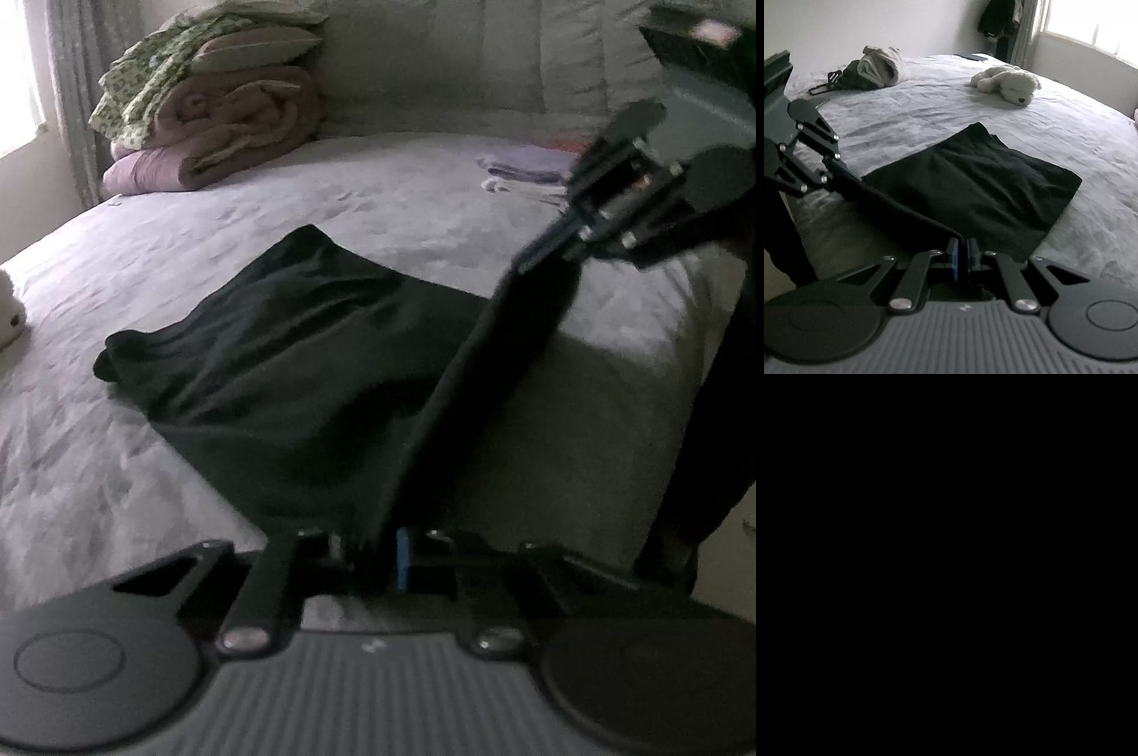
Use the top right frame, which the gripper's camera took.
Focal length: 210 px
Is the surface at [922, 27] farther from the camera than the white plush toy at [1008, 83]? Yep
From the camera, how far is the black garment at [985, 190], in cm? 29.5 cm
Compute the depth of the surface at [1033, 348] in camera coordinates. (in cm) 3.7 cm
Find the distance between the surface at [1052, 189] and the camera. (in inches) 11.7 in
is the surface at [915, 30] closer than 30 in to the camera Nope
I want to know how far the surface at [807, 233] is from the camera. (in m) 0.222 m
